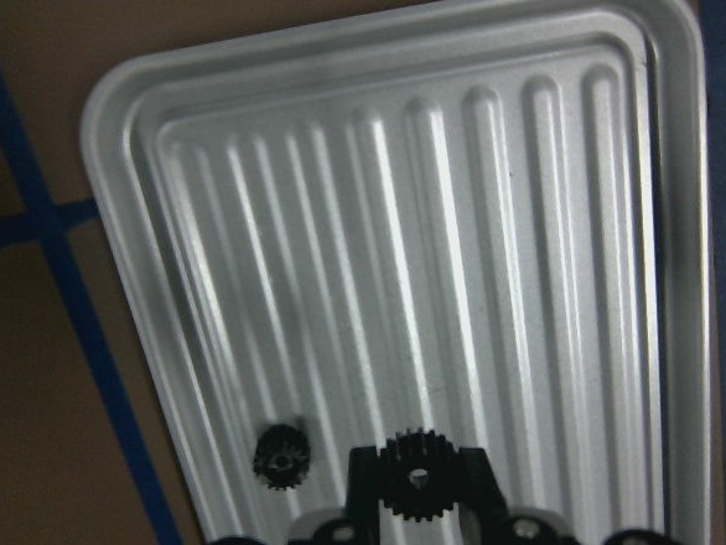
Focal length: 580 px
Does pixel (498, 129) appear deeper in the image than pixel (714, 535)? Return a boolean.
false
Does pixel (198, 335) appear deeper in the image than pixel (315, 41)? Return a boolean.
true
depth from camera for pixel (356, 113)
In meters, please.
0.195 meters
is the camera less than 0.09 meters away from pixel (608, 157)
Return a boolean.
false
